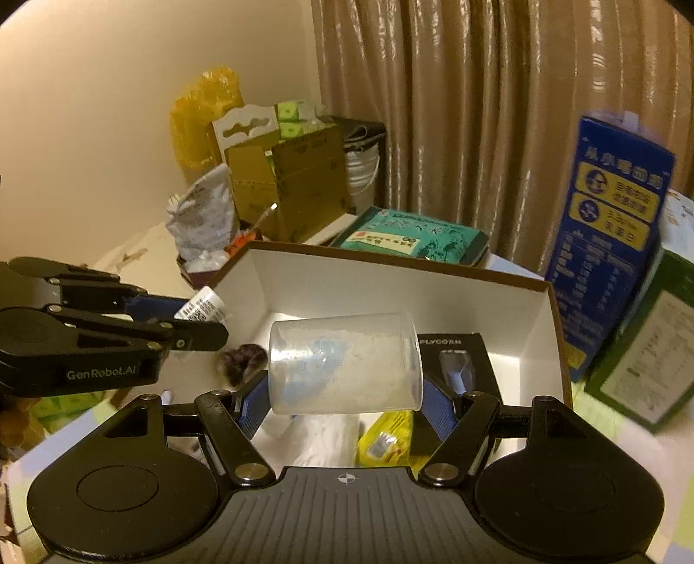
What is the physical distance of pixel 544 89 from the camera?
804 millimetres

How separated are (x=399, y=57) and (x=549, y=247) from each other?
103.5 centimetres

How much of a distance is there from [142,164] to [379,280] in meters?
1.443

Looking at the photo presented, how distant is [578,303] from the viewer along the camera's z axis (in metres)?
0.265

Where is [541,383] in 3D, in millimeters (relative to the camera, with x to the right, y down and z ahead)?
(176, 75, 247)

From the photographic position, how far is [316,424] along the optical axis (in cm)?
28.1

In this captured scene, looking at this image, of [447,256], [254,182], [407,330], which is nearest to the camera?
[407,330]

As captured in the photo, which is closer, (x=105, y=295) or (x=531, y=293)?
(x=105, y=295)

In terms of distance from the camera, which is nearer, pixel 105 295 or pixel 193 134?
pixel 105 295

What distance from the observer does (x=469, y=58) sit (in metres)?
0.925

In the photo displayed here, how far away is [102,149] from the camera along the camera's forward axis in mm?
1022

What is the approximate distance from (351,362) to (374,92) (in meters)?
1.636

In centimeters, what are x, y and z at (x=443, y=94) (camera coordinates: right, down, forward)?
(40.7, -86.1, 112.5)

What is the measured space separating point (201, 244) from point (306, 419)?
0.909 meters

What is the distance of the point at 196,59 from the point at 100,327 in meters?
1.613

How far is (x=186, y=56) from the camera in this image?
1.053 meters

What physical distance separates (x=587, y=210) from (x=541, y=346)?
0.137 m

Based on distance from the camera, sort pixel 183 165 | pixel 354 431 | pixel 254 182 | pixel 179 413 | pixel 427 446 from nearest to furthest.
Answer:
pixel 179 413 → pixel 427 446 → pixel 354 431 → pixel 254 182 → pixel 183 165

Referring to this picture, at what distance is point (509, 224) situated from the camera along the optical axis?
3.985 feet

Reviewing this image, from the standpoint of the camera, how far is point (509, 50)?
78.6 centimetres

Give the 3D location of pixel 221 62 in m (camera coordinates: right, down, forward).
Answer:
(-0.609, -1.156, 1.184)

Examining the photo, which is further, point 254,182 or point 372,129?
point 372,129

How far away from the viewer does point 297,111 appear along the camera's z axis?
3.669 ft
